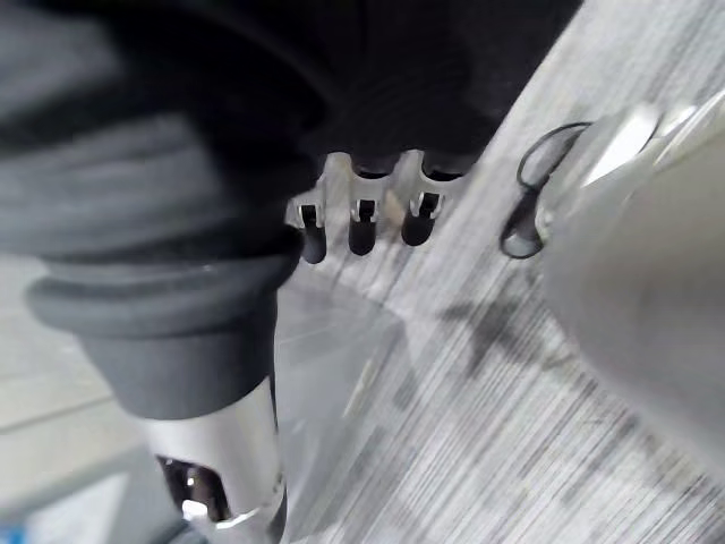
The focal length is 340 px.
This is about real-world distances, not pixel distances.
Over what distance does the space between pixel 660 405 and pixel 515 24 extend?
19.4 centimetres

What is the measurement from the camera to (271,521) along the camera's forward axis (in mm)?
78

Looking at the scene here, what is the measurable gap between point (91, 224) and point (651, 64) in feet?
2.130

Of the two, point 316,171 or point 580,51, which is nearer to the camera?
point 316,171

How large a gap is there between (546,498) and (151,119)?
70.7 cm

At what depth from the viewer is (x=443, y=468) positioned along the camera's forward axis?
597 millimetres

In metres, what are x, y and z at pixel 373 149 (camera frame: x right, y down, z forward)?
(0.004, -0.029, 0.074)

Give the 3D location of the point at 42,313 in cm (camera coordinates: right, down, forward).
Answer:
(-4.2, 0.4, 4.6)

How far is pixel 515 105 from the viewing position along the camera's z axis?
19.70 inches

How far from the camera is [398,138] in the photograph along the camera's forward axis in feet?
0.239

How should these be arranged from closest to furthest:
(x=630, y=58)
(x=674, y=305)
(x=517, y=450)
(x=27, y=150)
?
(x=27, y=150) → (x=674, y=305) → (x=630, y=58) → (x=517, y=450)

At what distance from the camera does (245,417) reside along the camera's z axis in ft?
0.209

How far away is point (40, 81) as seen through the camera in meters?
0.033

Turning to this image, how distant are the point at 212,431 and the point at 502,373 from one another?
56.8 centimetres

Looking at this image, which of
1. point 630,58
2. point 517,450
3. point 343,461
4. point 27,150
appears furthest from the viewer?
point 343,461

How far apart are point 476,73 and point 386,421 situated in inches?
24.89

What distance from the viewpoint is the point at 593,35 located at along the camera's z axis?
459 millimetres

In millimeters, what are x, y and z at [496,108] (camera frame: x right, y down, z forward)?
(31, -38, 74)

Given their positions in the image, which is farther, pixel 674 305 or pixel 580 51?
pixel 580 51

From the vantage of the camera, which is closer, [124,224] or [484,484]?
[124,224]

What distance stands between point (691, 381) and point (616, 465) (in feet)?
1.674

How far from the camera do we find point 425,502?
614mm

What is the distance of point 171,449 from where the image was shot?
61 millimetres
